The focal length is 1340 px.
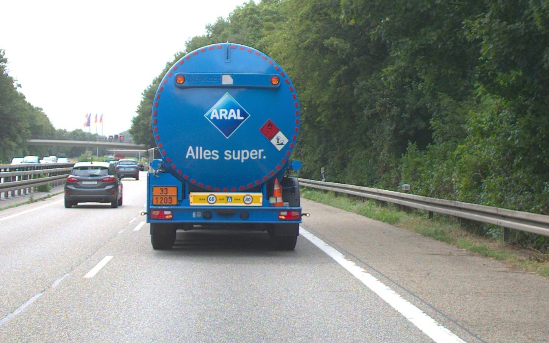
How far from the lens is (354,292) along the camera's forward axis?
621 inches

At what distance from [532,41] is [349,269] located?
813 cm

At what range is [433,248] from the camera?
24.1m

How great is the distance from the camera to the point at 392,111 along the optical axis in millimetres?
54731

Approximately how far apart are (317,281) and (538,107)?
63.1ft

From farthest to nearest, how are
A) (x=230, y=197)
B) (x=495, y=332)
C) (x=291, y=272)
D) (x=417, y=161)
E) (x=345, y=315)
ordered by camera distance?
1. (x=417, y=161)
2. (x=230, y=197)
3. (x=291, y=272)
4. (x=345, y=315)
5. (x=495, y=332)

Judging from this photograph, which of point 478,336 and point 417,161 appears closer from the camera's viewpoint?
point 478,336

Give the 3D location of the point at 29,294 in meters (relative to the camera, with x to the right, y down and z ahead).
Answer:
(-2.75, 1.37, 15.00)

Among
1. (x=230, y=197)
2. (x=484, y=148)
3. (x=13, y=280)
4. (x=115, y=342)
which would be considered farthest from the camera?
(x=484, y=148)

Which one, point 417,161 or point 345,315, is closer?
point 345,315

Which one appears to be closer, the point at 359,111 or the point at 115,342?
the point at 115,342

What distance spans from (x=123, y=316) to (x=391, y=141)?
4440 cm

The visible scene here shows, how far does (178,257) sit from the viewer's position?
20.9 meters

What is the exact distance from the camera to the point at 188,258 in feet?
69.0

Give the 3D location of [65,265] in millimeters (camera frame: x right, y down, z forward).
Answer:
(-2993, 1344, 19170)

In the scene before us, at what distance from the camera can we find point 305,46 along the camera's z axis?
58.8 metres

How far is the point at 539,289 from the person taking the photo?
16.4 metres

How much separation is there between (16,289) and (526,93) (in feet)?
55.8

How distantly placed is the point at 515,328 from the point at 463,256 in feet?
30.9

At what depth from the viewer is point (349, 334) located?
1178 centimetres

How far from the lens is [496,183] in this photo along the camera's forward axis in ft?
113

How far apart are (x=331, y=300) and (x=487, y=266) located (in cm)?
588

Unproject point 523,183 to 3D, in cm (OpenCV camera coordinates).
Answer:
(623, 29, 3377)
